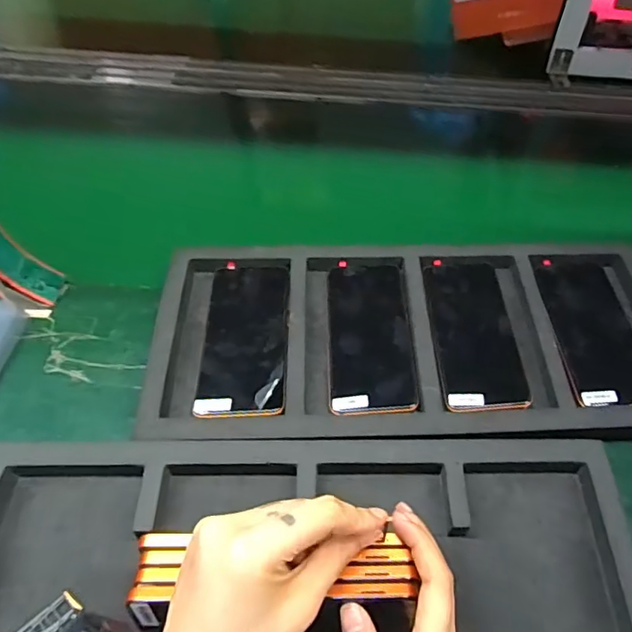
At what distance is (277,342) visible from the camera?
496 millimetres

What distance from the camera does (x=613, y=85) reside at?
90.3 centimetres

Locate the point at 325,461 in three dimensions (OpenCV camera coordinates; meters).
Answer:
(0.010, 0.115, 0.413)

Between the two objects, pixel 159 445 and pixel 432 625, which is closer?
pixel 432 625

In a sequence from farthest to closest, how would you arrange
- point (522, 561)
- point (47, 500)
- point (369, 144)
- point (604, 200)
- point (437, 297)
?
point (369, 144)
point (604, 200)
point (437, 297)
point (47, 500)
point (522, 561)

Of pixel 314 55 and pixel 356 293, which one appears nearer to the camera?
pixel 356 293

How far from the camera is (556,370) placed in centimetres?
46.2

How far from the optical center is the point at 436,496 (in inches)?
16.35

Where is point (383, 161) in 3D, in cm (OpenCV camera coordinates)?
(22.2, -48.4, 168.3)

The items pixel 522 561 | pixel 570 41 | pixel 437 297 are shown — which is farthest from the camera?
pixel 570 41

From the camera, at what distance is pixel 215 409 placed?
457 millimetres

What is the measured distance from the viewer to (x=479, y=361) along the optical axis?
47.9 cm

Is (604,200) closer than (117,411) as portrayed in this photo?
No

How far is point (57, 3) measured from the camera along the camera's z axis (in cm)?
163.4

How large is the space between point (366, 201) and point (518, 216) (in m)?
0.520

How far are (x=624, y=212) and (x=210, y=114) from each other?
1.225m

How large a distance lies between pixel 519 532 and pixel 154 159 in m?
1.762

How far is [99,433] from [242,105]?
1.385 meters

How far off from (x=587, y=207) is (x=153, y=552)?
1279 mm

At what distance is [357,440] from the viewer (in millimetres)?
426

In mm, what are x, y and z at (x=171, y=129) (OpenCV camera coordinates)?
(-452, -596, 1796)

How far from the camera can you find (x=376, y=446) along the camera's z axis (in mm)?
419

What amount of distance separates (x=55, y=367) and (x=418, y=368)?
1.099ft
